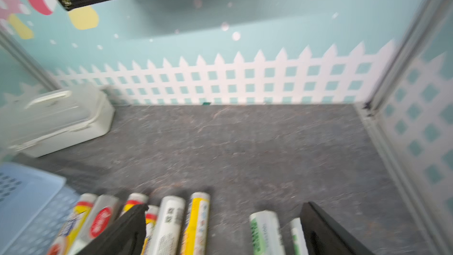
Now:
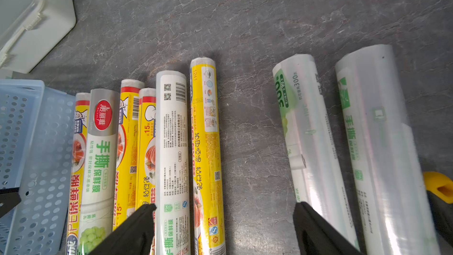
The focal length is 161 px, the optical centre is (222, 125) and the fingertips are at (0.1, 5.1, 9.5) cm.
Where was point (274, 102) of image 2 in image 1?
[249, 241]
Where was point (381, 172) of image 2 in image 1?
out of view
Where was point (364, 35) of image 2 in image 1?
[306, 203]
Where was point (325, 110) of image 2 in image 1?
out of view
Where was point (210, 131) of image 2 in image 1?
out of view
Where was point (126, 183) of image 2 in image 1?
out of view
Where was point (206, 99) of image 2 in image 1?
[198, 229]
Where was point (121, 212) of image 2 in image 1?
out of view
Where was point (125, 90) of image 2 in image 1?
[131, 203]
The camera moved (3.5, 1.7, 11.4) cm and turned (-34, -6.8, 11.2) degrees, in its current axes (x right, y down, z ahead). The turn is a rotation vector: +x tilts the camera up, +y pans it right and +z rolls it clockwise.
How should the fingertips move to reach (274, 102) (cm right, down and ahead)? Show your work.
Match in image 1: (249, 241)
Lens distortion: small, but non-square pixels can throw off triangulation
Depth ≈ 23.1 cm
Right of the camera ≈ 7.4 cm
Down from the camera ≈ -3.1 cm
From the fingertips = (right, down, depth) - fingertips = (7.4, -3.1, 23.1) - (0.1, 5.1, 9.5) = (7.3, -8.2, 13.6) cm
Would closing now pinch that exact spot? no
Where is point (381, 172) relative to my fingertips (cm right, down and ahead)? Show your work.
Match in image 1: out of view, so can't triangulate
Depth ≈ 15.0 cm
Right of the camera ≈ 14.9 cm
Down from the camera ≈ 4.1 cm
From the fingertips = (right, down, depth) - fingertips = (14.9, 4.1, 15.0) - (0.1, 5.1, 9.5) = (14.8, -1.0, 5.5) cm
Would closing now pinch that exact spot? no
